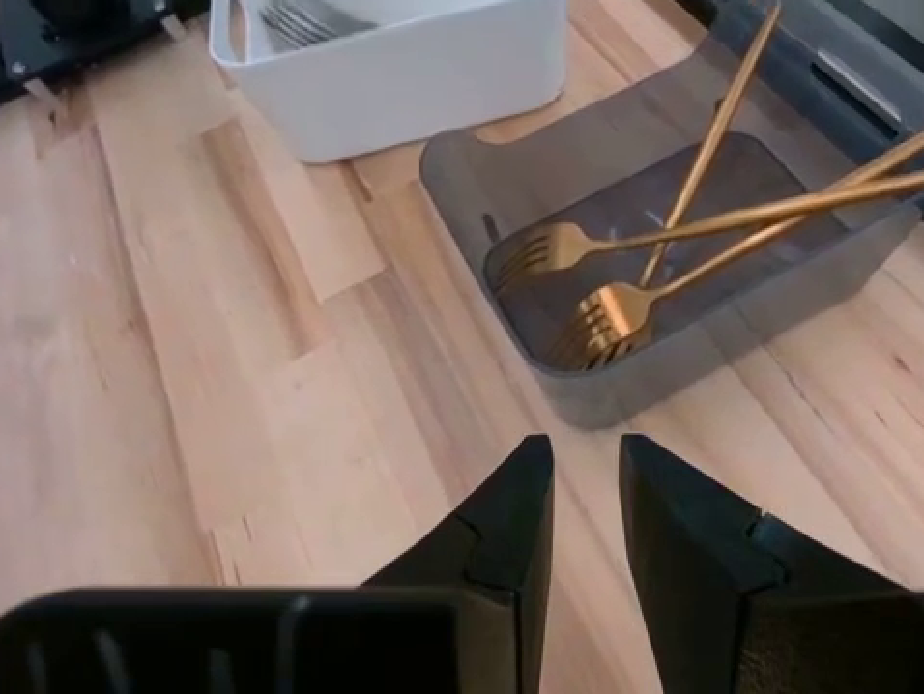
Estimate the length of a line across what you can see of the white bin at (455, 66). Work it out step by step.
Actual size ≈ 17.9 cm
Opposite edges: (236, 80), (563, 80)
Apparent size = 563 − 236 = 327 px
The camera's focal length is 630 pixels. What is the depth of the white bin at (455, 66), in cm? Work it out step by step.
Distance from the camera = focal length × actual size ÷ apparent size = 630 × 17.9 ÷ 327 = 34.5 cm
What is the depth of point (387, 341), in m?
0.329
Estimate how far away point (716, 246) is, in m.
0.289
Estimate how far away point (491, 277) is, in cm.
32.8
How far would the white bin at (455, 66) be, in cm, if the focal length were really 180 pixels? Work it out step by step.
Distance from the camera = focal length × actual size ÷ apparent size = 180 × 17.9 ÷ 327 = 9.9 cm
